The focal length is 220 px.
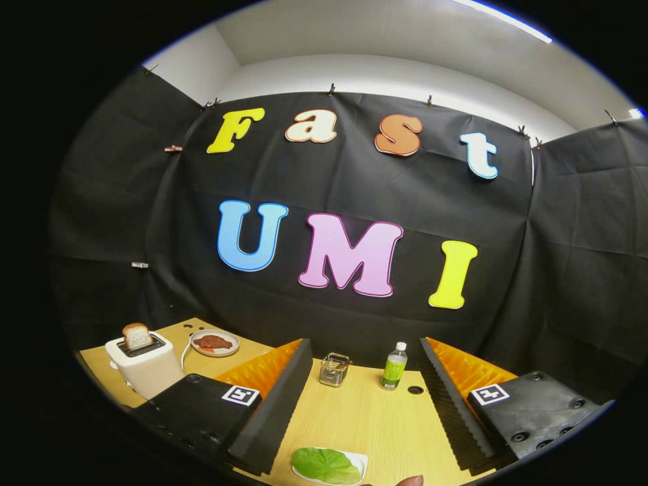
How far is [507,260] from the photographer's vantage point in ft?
2.13

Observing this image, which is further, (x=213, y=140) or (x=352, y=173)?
(x=213, y=140)

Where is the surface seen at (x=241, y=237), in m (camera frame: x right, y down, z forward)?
(-0.346, -0.026, 0.878)

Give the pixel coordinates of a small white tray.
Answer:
[358,462]

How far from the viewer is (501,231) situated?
65.8cm

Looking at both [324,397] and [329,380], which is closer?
[324,397]

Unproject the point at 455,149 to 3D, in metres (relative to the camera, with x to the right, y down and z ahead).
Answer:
(0.502, -0.445, 0.699)

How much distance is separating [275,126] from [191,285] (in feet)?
3.08

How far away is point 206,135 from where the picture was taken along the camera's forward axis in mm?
966

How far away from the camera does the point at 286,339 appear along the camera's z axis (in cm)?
83.1

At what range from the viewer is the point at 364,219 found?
769 mm

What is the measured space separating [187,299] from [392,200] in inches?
43.44

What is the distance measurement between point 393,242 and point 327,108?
0.73 metres

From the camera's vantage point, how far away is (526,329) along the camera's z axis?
56.1 centimetres

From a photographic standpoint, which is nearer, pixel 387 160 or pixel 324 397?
pixel 324 397

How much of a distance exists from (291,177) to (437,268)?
0.68 meters

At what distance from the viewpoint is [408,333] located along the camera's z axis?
726 millimetres

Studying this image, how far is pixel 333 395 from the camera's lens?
19.95 inches
